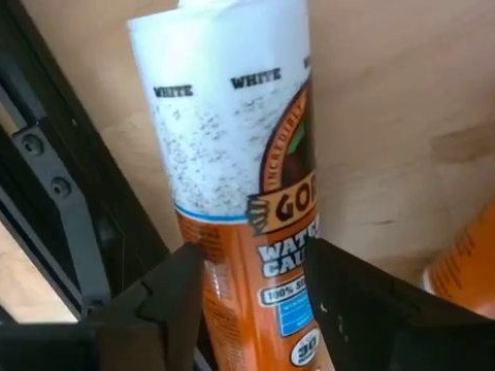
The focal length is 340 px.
How far are the pincers' tips from the orange-and-white sealant tube? [cm] 1.9
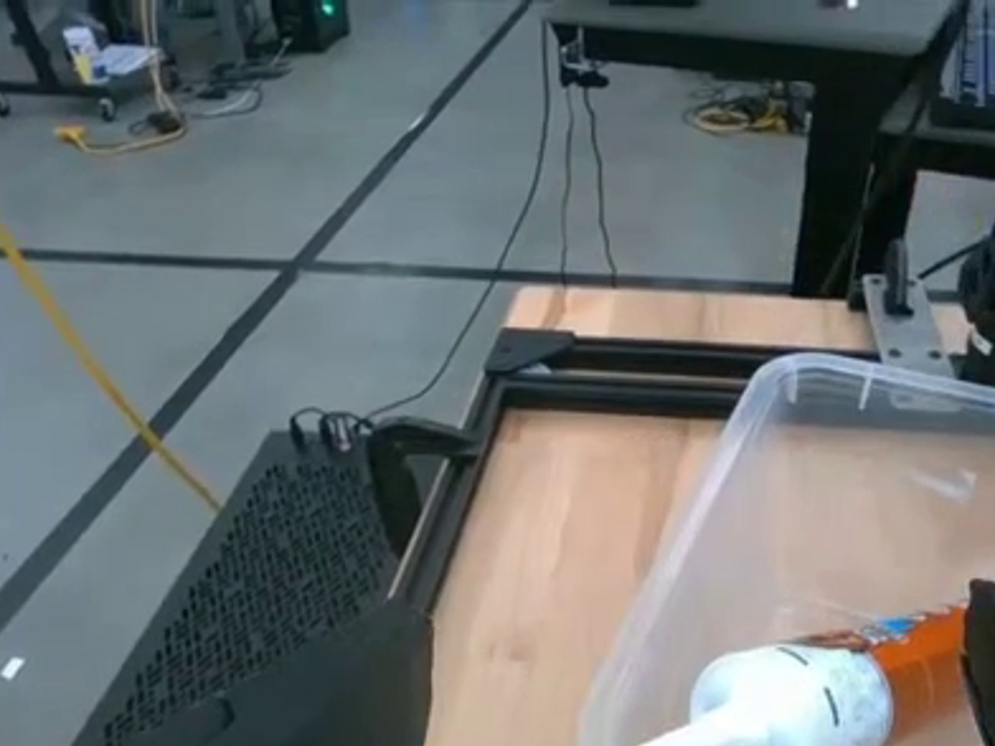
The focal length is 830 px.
How far are the pincers' tips from the white nozzle? [cm] 15.8
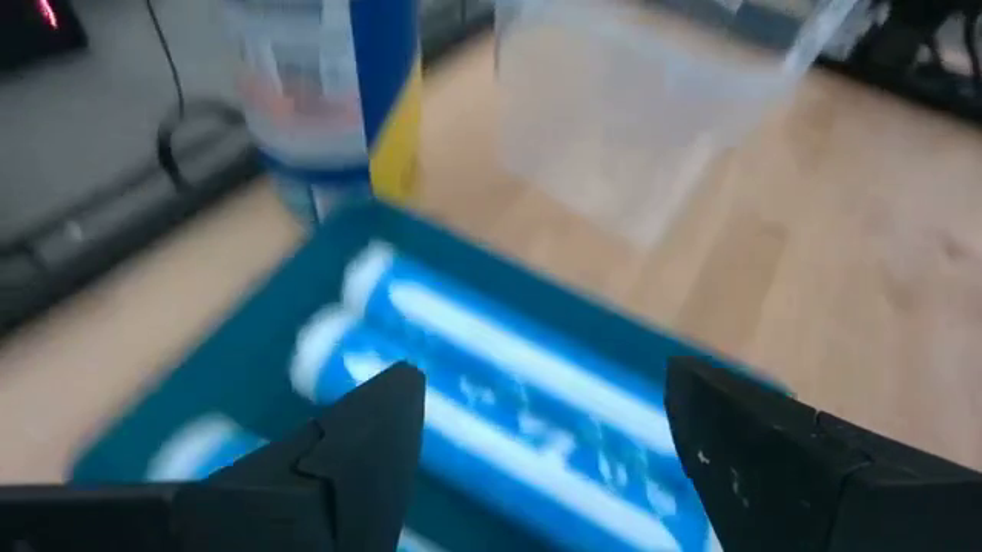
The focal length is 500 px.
How far are the pincers' tips from the tray at pixel x=326, y=264? [cm] 19.8
